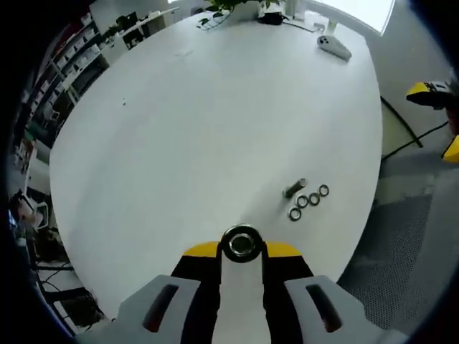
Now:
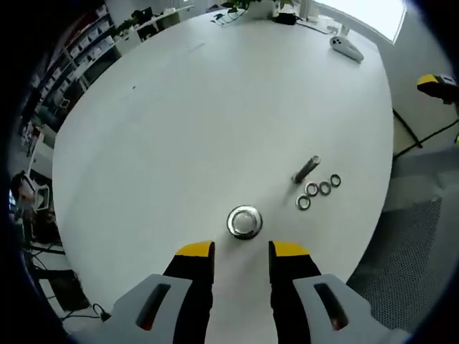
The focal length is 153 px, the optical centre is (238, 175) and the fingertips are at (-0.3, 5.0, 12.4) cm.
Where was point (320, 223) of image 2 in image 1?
[311, 230]
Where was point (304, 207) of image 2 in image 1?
[296, 218]
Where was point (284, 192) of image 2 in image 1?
[276, 204]
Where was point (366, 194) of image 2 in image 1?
[354, 200]
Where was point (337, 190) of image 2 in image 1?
[326, 199]
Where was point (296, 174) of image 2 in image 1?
[287, 189]
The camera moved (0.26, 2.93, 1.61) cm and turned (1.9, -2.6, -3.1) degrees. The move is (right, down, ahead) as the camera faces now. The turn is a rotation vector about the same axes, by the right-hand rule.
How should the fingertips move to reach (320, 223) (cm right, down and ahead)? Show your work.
Match in image 1: (311, 230)
Lens distortion: too large to triangulate
Depth by eye: about 16.5 cm
Right of the camera: about 10.4 cm
Down from the camera: about 6.0 cm
Offset = (right, down, depth) - fingertips = (10.4, 6.0, 16.5) - (-0.3, 5.0, 12.4) = (10.7, 1.0, 4.1) cm
Would the fingertips close on that exact spot? no
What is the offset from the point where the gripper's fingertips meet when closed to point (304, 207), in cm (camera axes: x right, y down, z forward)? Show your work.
Match in image 1: (296, 218)
Lens distortion: small
With the camera's turn undone = (296, 218) rotated by (-1.9, 2.6, 3.1) degrees = (302, 228)
Disparity in y = 228 - 207 = 21 px
Pixels from centre = 228 - 175 = 53 px
Depth = (focal length * move down - pixels from centre * move ahead) / disparity = (153 * 2.93 - 53 * 1.61) / 21 = (448.29 - 85.33) / 21 = 362.96 / 21 = 17.3 cm
Right of the camera: about 8.2 cm
Down from the camera: about 4.0 cm
Offset = (right, down, depth) - fingertips = (8.2, 4.0, 17.3) - (-0.3, 5.0, 12.4) = (8.5, -1.0, 4.9) cm
Would the fingertips close on that exact spot? no
